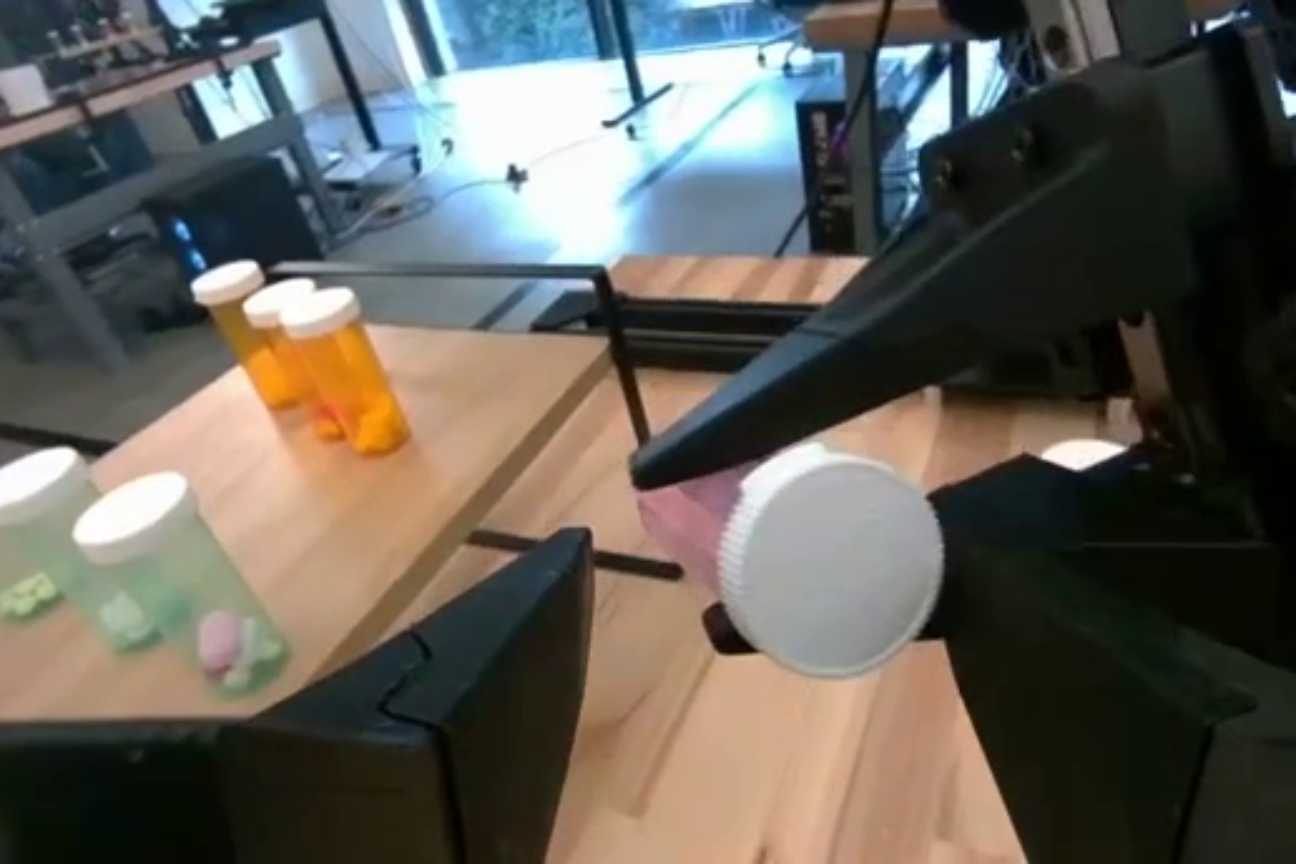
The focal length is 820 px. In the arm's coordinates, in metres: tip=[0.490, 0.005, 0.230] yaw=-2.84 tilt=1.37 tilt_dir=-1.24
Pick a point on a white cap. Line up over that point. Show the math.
White cap: pixel (830, 563)
Where the gripper would land: below the picture
Error right in the picture ≈ 0.007 m
Error up in the picture ≈ -0.014 m (as if seen from straight overhead; perspective puts the point's pixel above the landing spot)
Picture right, in the arm's axes = (cos(yaw), sin(yaw)) = (cos(-2.84), sin(-2.84)) = (-0.955, -0.297)
Picture up, in the arm's axes = (-sin(yaw), cos(yaw)) = (0.297, -0.955)
Move = error right × picture right + error up × picture up = 0.007 × (-0.955, -0.297) + (-0.014) × (0.297, -0.955) = (-0.011, 0.011) m
Target = tip + move = (0.490, 0.005) + (-0.011, 0.011) = (0.479, 0.016) m
Distance to move = √((-0.011)² + 0.011²) = 0.016 m
Lined up before the move (within 0.02 m)? 0.016 < 0.02, so yes
